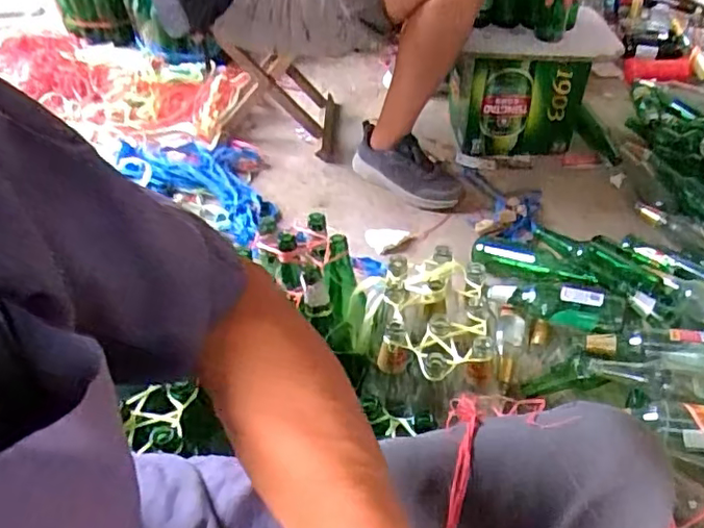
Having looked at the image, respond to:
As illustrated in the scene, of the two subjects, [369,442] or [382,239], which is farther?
[382,239]

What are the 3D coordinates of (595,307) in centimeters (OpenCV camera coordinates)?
(40.7, 7.3, 95.2)

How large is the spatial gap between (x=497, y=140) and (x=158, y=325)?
49.15 inches

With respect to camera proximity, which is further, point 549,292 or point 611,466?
point 549,292

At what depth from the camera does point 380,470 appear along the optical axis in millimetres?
317

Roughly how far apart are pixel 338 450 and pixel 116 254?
0.142 m

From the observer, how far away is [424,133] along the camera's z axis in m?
1.588

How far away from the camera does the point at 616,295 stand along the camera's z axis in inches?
37.18

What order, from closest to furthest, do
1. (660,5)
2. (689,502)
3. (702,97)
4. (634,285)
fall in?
1. (689,502)
2. (634,285)
3. (702,97)
4. (660,5)

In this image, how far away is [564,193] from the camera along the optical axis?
1.391 metres

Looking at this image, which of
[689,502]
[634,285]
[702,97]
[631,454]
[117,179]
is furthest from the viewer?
[702,97]

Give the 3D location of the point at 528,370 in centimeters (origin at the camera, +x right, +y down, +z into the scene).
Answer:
(30.1, 18.2, 98.3)

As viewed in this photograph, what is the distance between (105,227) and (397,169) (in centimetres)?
107.4

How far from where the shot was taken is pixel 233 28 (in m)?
1.245

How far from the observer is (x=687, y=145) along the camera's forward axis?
52.03 inches

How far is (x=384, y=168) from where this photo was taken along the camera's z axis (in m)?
1.360

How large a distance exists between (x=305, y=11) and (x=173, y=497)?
0.952 m

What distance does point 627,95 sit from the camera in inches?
64.37

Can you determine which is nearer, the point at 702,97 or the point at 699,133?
the point at 699,133

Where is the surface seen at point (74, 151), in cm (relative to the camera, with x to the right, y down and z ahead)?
(-11.5, -4.7, 28.9)

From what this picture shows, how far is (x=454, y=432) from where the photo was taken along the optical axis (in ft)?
1.387

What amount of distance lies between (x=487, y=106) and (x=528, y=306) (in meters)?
0.603
